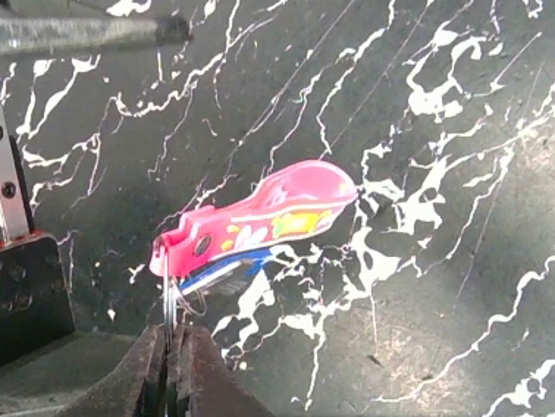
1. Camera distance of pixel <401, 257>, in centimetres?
Roughly 29.6 centimetres from the viewpoint.
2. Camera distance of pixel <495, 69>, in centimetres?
Roughly 28.3 centimetres from the viewpoint.
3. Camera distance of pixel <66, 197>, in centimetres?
Roughly 38.1 centimetres from the viewpoint.
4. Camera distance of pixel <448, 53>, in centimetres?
Roughly 29.1 centimetres from the viewpoint.
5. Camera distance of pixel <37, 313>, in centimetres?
Roughly 19.5 centimetres from the viewpoint.
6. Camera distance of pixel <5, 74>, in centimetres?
Roughly 40.5 centimetres from the viewpoint.
